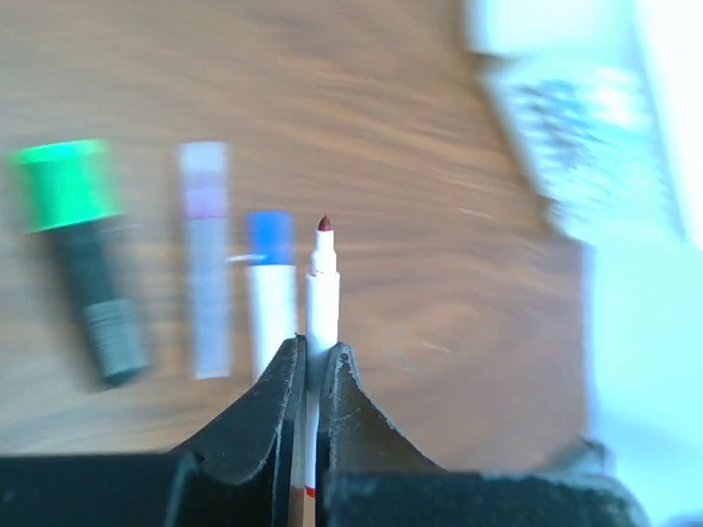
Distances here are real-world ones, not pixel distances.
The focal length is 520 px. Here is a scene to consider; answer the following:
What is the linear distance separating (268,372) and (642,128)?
472 mm

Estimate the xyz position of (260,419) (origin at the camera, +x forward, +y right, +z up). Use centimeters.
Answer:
(8.7, -1.5, -2.6)

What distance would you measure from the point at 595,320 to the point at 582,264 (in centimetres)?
11.7

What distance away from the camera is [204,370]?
26.7 cm

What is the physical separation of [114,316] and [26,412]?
0.164 feet

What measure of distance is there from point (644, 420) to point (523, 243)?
395 mm

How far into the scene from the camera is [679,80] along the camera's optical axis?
1.444ft

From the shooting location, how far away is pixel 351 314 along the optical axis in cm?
36.4

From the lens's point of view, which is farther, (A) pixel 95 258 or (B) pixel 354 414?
(A) pixel 95 258

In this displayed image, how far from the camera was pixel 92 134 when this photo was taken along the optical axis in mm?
231

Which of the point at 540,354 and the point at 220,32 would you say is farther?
the point at 540,354

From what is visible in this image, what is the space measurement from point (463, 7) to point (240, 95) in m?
0.31

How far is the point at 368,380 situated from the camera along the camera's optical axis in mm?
376

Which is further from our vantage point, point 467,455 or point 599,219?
point 599,219

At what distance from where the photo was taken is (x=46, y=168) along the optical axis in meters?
0.20

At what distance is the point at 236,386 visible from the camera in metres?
0.29

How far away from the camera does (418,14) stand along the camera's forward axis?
0.45m

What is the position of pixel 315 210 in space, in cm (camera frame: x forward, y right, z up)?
(33.9, -2.4, 3.5)

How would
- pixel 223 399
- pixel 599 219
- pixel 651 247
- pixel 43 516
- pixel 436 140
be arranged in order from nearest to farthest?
pixel 43 516 < pixel 223 399 < pixel 436 140 < pixel 599 219 < pixel 651 247

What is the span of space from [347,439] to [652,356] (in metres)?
0.83

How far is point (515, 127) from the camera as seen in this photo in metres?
0.54

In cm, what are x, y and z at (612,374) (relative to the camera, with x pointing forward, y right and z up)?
(80.6, 40.6, -17.2)

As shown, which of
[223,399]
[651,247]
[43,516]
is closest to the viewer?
[43,516]
